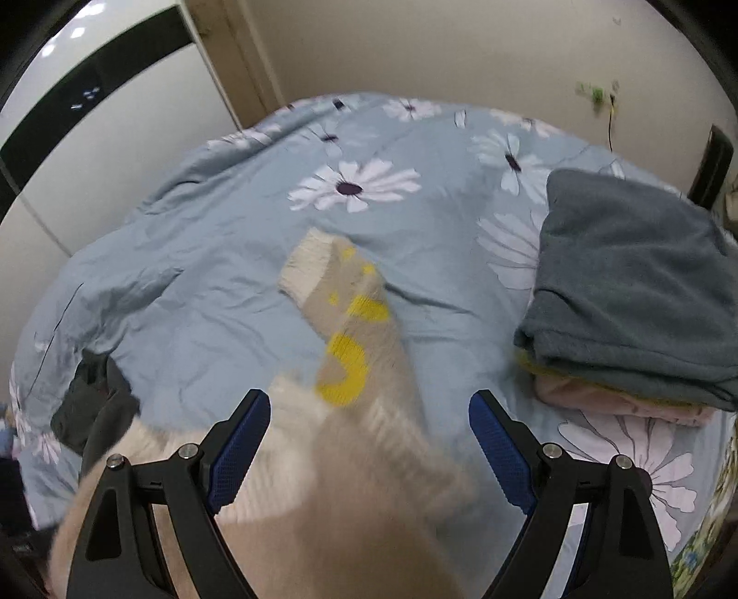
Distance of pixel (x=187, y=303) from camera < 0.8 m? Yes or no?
yes
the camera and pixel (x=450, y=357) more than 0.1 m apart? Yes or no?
yes
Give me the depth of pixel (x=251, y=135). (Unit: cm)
59.5 cm.
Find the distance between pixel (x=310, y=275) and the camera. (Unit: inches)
Somewhere near 10.4 in.
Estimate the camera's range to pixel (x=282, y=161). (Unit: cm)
Depth: 56.0 cm.
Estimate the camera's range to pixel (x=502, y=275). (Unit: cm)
About 29.1 cm from the camera.
